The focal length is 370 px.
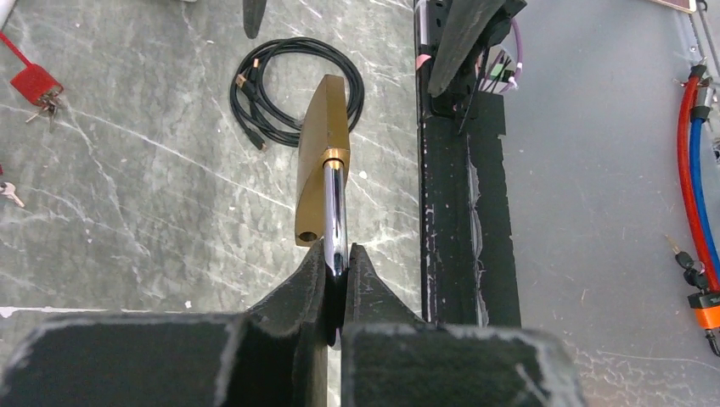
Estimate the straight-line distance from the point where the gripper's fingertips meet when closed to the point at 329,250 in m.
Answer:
0.027

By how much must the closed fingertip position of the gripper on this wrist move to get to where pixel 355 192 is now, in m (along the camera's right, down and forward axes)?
(0.001, -0.033, 0.302)

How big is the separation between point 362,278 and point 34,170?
1.486 ft

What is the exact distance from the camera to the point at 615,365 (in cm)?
45.0

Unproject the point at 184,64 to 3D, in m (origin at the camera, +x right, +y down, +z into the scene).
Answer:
(-0.219, -0.178, 0.457)

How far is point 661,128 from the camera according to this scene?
58.9cm

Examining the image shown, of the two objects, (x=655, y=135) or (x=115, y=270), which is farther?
(x=655, y=135)

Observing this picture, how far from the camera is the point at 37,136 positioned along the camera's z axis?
0.397m

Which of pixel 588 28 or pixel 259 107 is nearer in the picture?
pixel 259 107

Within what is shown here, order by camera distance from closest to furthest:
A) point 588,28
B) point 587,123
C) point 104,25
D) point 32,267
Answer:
1. point 32,267
2. point 104,25
3. point 587,123
4. point 588,28

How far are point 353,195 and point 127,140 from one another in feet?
0.877

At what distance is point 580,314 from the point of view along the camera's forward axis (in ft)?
1.512

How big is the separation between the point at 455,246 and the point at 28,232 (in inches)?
18.31

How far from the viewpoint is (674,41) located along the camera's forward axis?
2.164ft

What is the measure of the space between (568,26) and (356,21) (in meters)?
0.371

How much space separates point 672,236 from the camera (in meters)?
0.527

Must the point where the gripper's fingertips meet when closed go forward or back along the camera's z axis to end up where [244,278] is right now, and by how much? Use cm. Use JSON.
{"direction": "forward", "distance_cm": 24.8}

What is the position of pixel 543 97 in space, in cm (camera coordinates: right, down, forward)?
(28.2, -16.5, 55.5)

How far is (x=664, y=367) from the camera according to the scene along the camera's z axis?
46.3cm

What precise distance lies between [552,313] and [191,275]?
0.428 meters

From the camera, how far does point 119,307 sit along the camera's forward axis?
0.366m

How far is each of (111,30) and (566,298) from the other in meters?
0.664

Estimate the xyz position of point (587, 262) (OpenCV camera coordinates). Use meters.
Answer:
(0.306, 0.076, 0.486)

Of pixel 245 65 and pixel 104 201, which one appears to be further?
pixel 245 65

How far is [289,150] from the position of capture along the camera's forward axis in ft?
1.478

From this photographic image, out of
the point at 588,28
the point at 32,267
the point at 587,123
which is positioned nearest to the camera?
the point at 32,267

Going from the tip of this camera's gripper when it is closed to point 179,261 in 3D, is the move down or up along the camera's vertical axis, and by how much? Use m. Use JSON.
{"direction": "down", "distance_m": 0.042}
